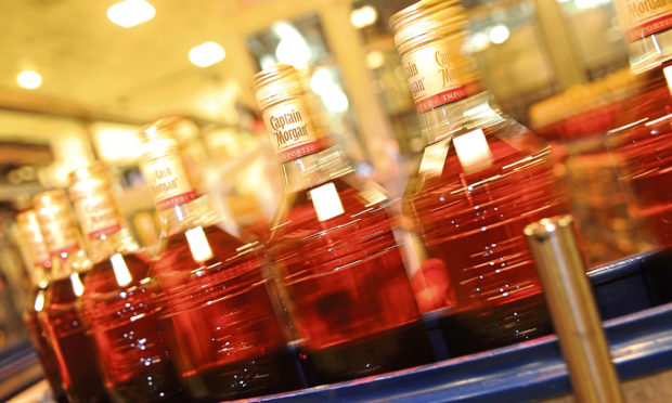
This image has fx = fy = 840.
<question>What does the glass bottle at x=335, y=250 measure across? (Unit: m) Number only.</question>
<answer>0.10</answer>
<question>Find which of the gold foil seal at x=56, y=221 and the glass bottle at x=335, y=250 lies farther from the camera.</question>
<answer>gold foil seal</answer>
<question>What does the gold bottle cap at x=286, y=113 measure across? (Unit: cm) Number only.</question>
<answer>4</answer>
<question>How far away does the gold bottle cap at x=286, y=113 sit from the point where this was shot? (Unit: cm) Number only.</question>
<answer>67</answer>
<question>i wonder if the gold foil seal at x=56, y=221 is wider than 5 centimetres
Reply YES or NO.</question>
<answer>NO</answer>
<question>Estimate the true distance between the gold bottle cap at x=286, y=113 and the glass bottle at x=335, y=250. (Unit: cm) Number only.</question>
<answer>12</answer>
